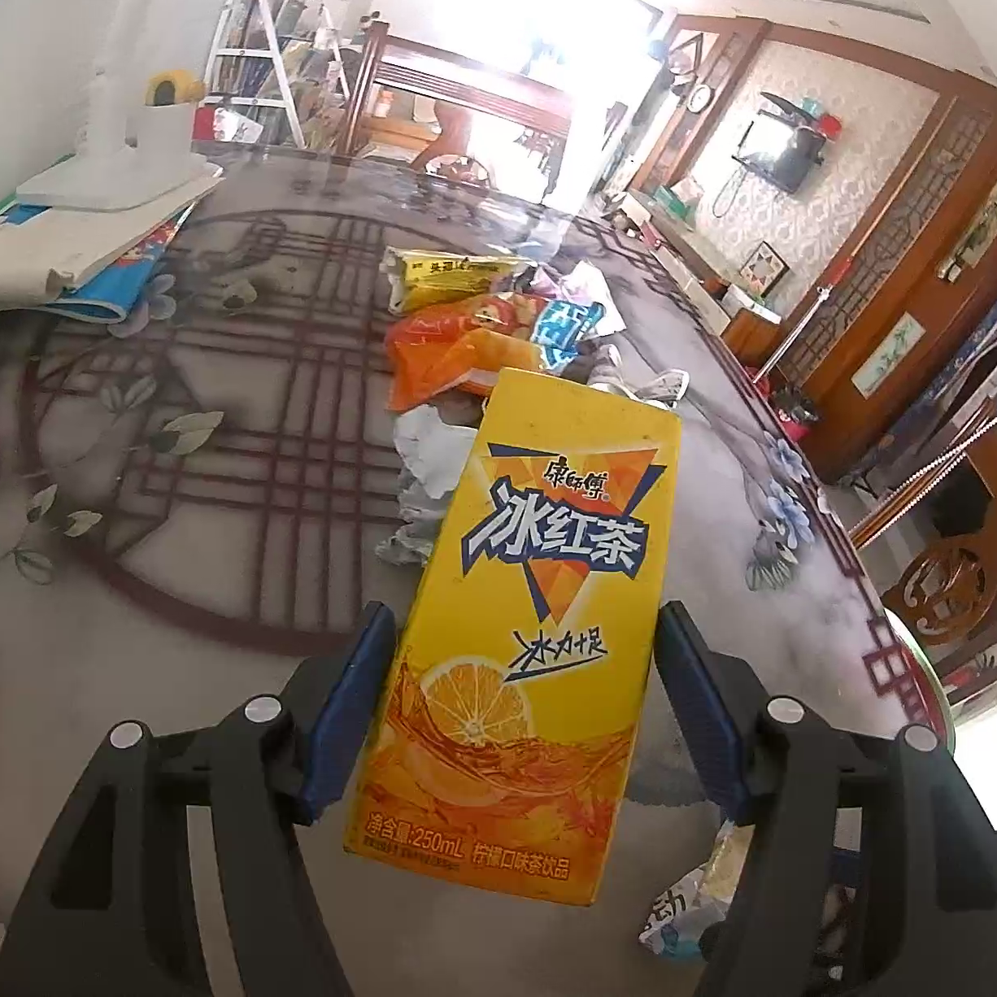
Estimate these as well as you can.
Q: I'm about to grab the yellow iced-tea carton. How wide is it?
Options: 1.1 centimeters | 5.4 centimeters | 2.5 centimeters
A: 5.4 centimeters
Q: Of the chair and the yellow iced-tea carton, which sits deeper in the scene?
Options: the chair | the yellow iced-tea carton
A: the chair
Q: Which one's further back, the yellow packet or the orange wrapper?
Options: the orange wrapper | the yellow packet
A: the yellow packet
